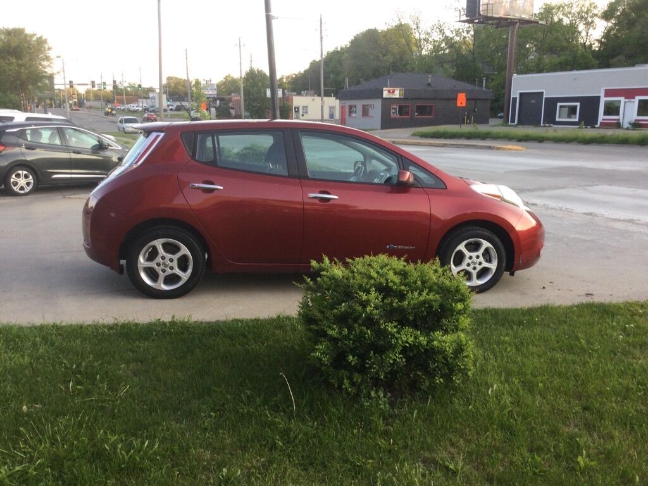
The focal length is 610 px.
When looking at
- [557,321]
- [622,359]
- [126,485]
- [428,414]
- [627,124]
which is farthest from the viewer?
[627,124]

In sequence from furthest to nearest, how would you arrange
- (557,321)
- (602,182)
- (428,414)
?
(602,182) → (557,321) → (428,414)

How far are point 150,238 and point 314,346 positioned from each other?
2.73 metres

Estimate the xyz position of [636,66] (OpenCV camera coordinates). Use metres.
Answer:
(24.23, -13.68, 47.16)

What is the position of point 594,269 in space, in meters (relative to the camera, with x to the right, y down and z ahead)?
(3.05, 0.30, 6.85)

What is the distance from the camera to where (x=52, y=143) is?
44.4 feet

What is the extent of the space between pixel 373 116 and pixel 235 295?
53030 mm

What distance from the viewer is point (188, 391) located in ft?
11.6

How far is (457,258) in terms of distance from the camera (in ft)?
19.4

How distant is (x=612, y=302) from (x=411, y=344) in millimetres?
3104

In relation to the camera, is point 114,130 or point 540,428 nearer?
point 540,428

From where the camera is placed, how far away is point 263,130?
5.82 m

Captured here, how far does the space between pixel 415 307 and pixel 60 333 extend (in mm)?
2771

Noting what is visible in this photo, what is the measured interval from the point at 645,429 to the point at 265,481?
1.96 meters

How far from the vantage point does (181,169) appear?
562cm

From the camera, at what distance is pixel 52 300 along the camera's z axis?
18.5 ft

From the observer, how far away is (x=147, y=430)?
312cm

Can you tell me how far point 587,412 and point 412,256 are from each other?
2689mm

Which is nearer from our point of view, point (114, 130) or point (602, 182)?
point (602, 182)

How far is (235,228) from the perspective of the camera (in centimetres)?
561

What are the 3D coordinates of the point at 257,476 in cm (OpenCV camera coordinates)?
(-30, 107, 279)

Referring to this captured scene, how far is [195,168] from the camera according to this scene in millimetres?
5656

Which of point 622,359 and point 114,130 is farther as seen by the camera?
point 114,130
